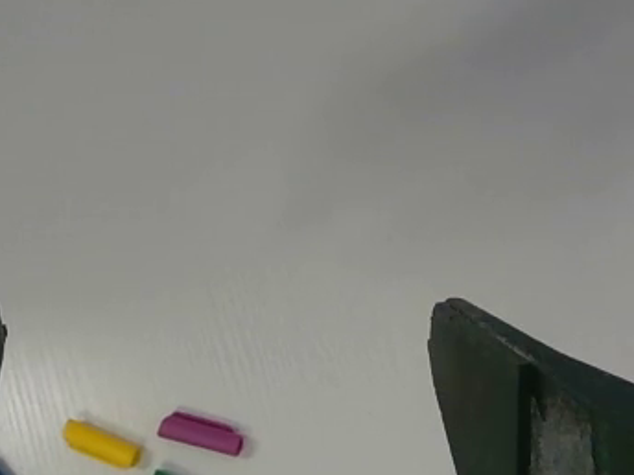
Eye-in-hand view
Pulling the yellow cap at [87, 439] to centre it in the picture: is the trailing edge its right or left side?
left

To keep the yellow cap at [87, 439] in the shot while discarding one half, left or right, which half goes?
right

